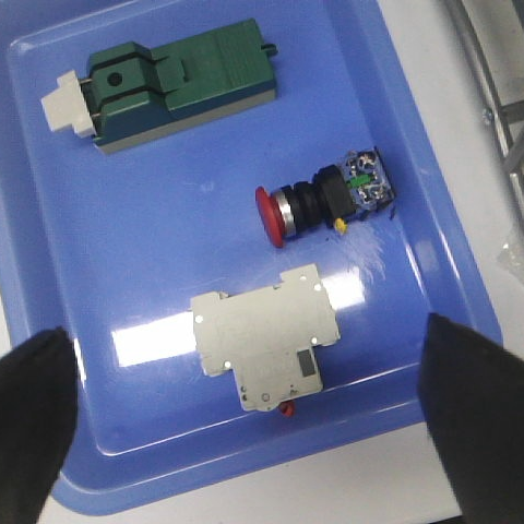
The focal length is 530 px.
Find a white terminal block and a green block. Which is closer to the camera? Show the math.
White terminal block: at (263, 349), depth ≈ 29.3 cm
Green block: at (171, 88), depth ≈ 32.9 cm
Depths: 29.3 < 32.9
Closer to the camera: white terminal block
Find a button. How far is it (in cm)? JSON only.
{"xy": [318, 201], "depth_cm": 31.6}
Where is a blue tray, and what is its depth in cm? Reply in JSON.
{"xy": [84, 251], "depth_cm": 34.9}
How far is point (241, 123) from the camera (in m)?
0.35
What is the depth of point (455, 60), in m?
0.36
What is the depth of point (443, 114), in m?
0.35
